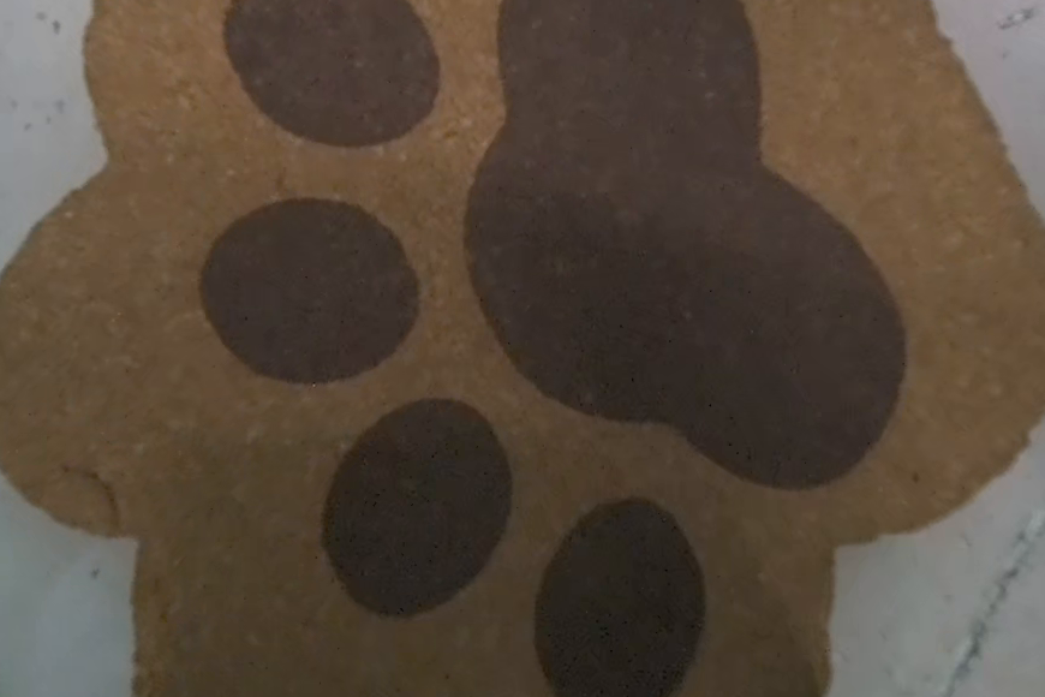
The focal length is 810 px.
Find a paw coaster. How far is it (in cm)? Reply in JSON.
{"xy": [520, 299], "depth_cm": 9.2}
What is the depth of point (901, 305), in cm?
9.6
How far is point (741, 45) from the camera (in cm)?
9.4
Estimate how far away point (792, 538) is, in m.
0.095
